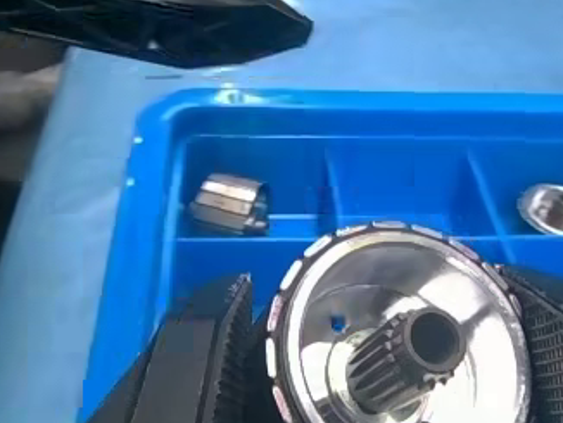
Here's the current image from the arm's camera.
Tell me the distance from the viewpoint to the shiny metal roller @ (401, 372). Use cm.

8.2 centimeters

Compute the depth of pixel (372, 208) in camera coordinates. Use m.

0.276 meters

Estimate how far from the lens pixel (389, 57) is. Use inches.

16.2 inches

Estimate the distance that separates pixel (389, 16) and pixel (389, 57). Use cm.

5.6 centimeters

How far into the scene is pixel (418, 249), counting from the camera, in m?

0.095 meters

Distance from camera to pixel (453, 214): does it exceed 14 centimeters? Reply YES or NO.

YES

